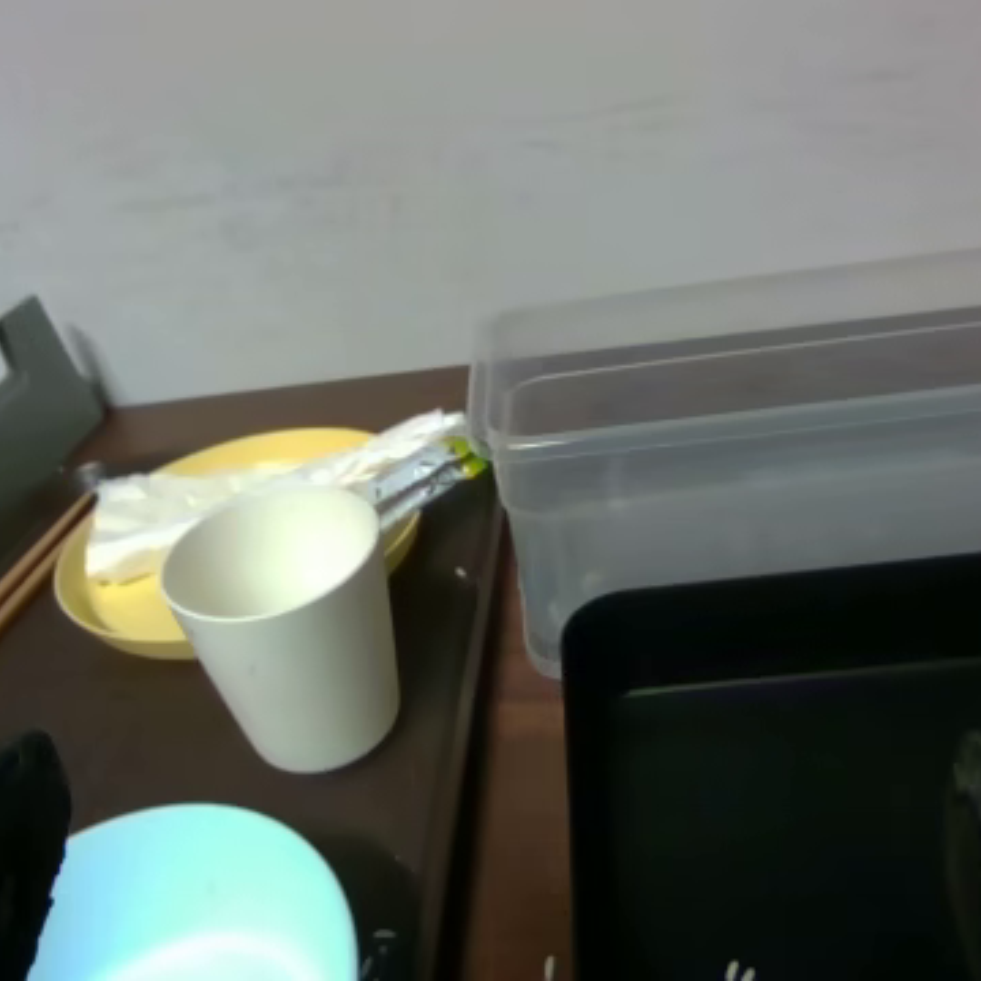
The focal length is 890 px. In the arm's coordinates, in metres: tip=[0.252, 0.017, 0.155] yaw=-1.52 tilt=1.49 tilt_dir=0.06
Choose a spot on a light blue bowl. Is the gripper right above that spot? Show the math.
Light blue bowl: pixel (200, 895)
Going straight down, the gripper lands: below the picture
Gap right in the picture ≈ -0.112 m
Gap up in the picture ≈ 0.098 m
Picture right, in the arm's axes = (cos(yaw), sin(yaw)) = (cos(-1.52), sin(-1.52)) = (0.051, -0.999)
Picture up, in the arm's axes = (-sin(yaw), cos(yaw)) = (0.999, 0.051)
Move = gap right × picture right + gap up × picture up = -0.112 × (0.051, -0.999) + 0.098 × (0.999, 0.051) = (0.092, 0.117) m
New position = tip + move = (0.252, 0.017) + (0.092, 0.117) = (0.344, 0.134) m
Distance to move = √(0.092² + 0.117²) = 0.149 m
Lined up (within 0.02 m)? 0.149 ≥ 0.02, so no
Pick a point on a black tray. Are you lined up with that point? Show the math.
Black tray: pixel (780, 696)
Going straight down, the gripper lands: below the picture
Gap right in the picture ≈ 0.073 m
Gap up in the picture ≈ 0.175 m
Picture right, in the arm's axes = (cos(yaw), sin(yaw)) = (cos(-1.52), sin(-1.52)) = (0.051, -0.999)
Picture up, in the arm's axes = (-sin(yaw), cos(yaw)) = (0.999, 0.051)
Move = gap right × picture right + gap up × picture up = 0.073 × (0.051, -0.999) + 0.175 × (0.999, 0.051) = (0.179, -0.064) m
New position = tip + move = (0.252, 0.017) + (0.179, -0.064) = (0.431, -0.047) m
Distance to move = √(0.179² + (-0.064)²) = 0.190 m
Lined up (within 0.02 m)? 0.190 ≥ 0.02, so no
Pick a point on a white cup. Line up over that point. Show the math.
White cup: pixel (271, 573)
Going straight down, the gripper lands: below the picture
Gap right in the picture ≈ -0.104 m
Gap up in the picture ≈ 0.207 m
Picture right, in the arm's axes = (cos(yaw), sin(yaw)) = (cos(-1.52), sin(-1.52)) = (0.051, -0.999)
Picture up, in the arm's axes = (-sin(yaw), cos(yaw)) = (0.999, 0.051)
Move = gap right × picture right + gap up × picture up = -0.104 × (0.051, -0.999) + 0.207 × (0.999, 0.051) = (0.201, 0.114) m
New position = tip + move = (0.252, 0.017) + (0.201, 0.114) = (0.453, 0.131) m
Distance to move = √(0.201² + 0.114²) = 0.231 m
Lined up already (within 0.02 m)? 0.231 ≥ 0.02, so no
